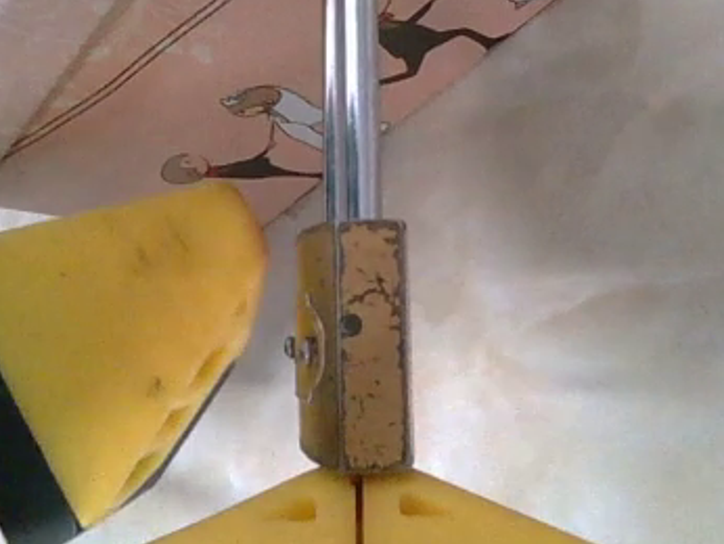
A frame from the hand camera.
How far does the spot at pixel (463, 314) lie from the point of view of this shot? Answer: Approximately 6.2 inches.
So how far away from us is the spot at pixel (716, 415) in this picture? Answer: Approximately 4.7 inches.
Distance from the spot at pixel (484, 1) to the spot at pixel (118, 72)? Answer: Approximately 2.6 inches.
Which lies at a shorter distance from the camera: the spot at pixel (118, 72) or the spot at pixel (76, 5)? Answer: The spot at pixel (76, 5).
Is the spot at pixel (120, 331) out past 3 inches from the camera? Answer: Yes.
The spot at pixel (484, 1) closer than 2.8 inches to the lens? Answer: No.
